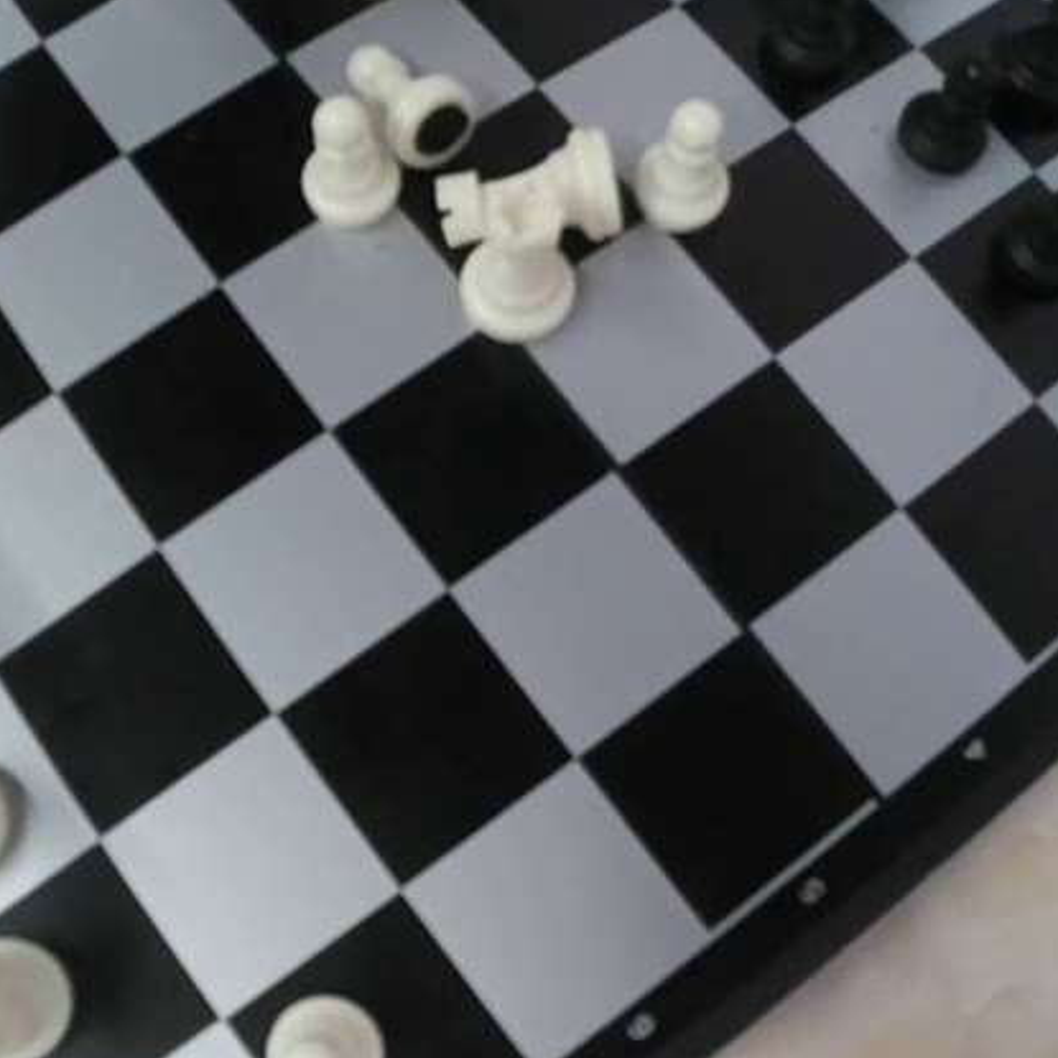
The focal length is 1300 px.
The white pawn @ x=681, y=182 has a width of 1.4 cm.
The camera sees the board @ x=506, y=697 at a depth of 19.0 cm.
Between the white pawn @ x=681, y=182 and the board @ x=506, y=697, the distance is 8.6 cm.
